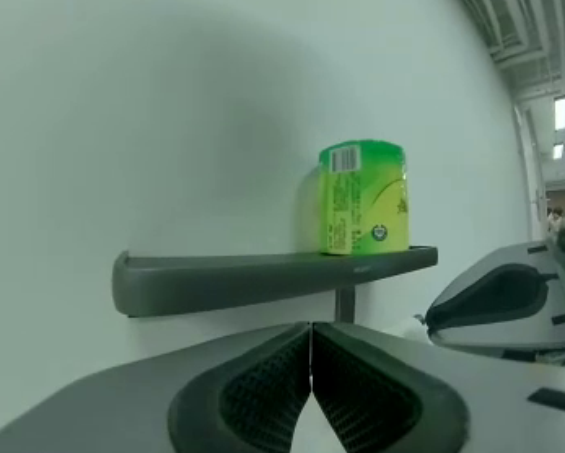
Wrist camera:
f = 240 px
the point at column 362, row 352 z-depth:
7.7 cm
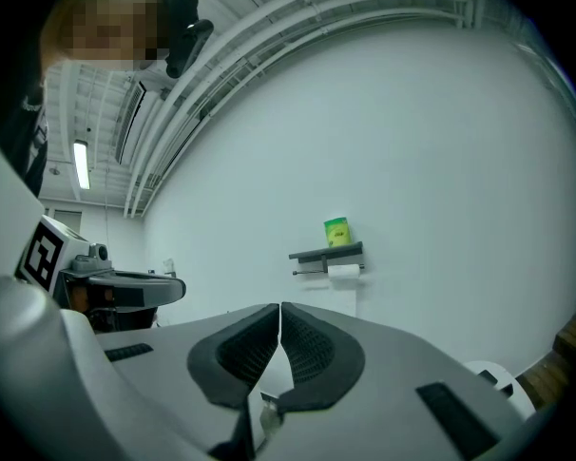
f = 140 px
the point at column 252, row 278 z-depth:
79.6 cm
